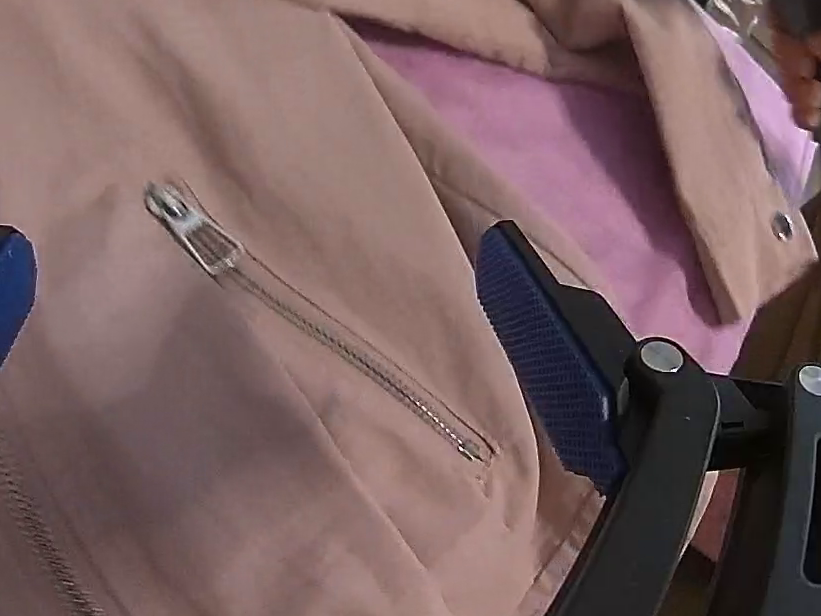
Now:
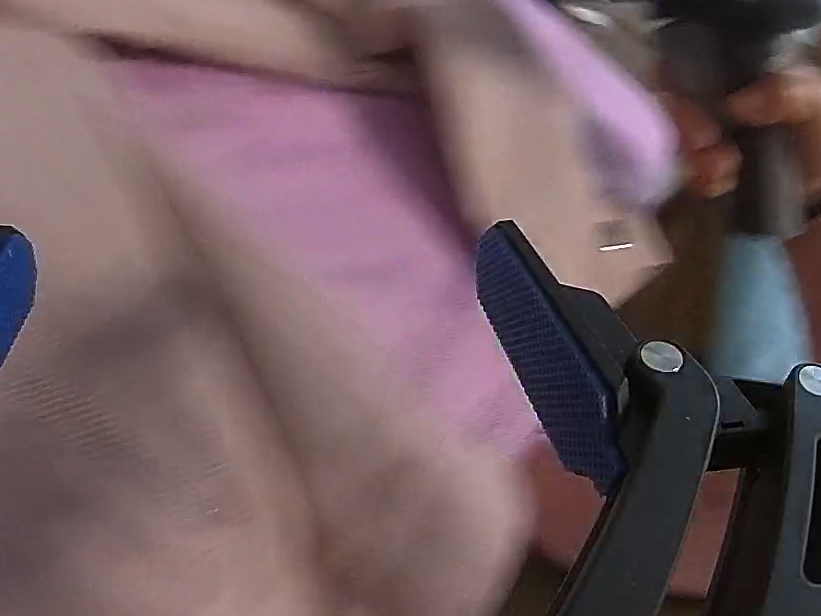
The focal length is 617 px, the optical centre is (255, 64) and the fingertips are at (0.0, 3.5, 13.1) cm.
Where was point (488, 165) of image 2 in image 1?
[687, 157]
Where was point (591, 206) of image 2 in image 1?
[766, 196]
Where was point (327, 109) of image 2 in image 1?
[545, 97]
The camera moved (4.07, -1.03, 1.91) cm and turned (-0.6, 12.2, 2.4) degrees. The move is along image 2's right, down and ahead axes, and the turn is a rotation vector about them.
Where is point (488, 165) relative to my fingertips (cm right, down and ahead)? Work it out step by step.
In image 1: (687, 157)
Lens distortion: too large to triangulate
Estimated depth ≈ 23.0 cm
Right of the camera ≈ 9.2 cm
Down from the camera ≈ 4.0 cm
Offset = (right, down, depth) - fingertips = (9.2, 4.0, 23.0) - (0.0, 3.5, 13.1) = (9.2, 0.5, 9.9) cm
Is that point where the fingertips would close? no
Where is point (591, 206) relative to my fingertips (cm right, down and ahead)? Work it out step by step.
In image 1: (766, 196)
Lens distortion: too large to triangulate
Estimated depth ≈ 23.7 cm
Right of the camera ≈ 14.7 cm
Down from the camera ≈ 6.2 cm
Offset = (right, down, depth) - fingertips = (14.7, 6.2, 23.7) - (0.0, 3.5, 13.1) = (14.7, 2.7, 10.6) cm
Is that point where the fingertips would close? no
